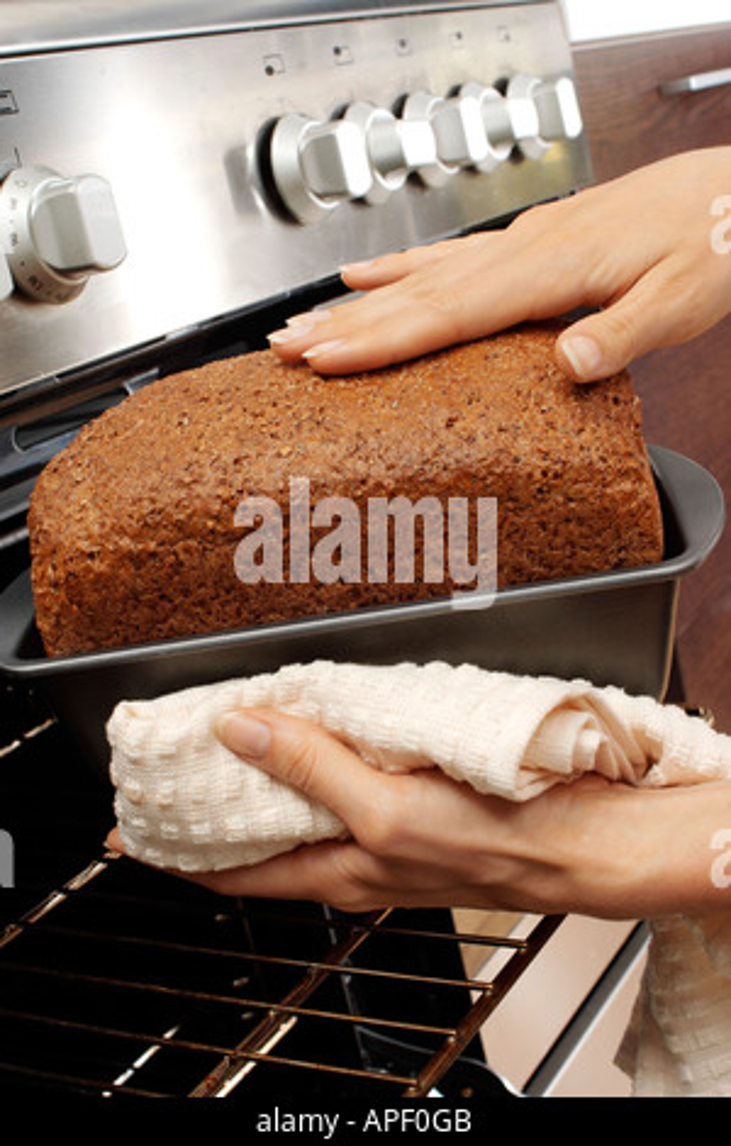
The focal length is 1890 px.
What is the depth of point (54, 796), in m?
0.846
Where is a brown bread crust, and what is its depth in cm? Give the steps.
Pixel: (347, 442)
Edge pixels: (30, 535), (639, 432)
Apparent span = √((639 - 30)² + (535 - 432)²) = 618 px
Actual span ≈ 22.7 cm
Distance from the camera = focal length · actual span / apparent span = 1890 · 22.7 / 618 = 69.4 cm
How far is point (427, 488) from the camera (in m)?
0.685
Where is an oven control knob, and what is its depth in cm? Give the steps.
Pixel: (317, 164)
Edge pixels: (278, 120), (352, 198)
Apparent span = √((352 - 278)² + (198 - 120)²) = 108 px
Actual span ≈ 4.9 cm
Distance from the camera = focal length · actual span / apparent span = 1890 · 4.9 / 108 = 85.8 cm
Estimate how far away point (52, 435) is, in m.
0.796
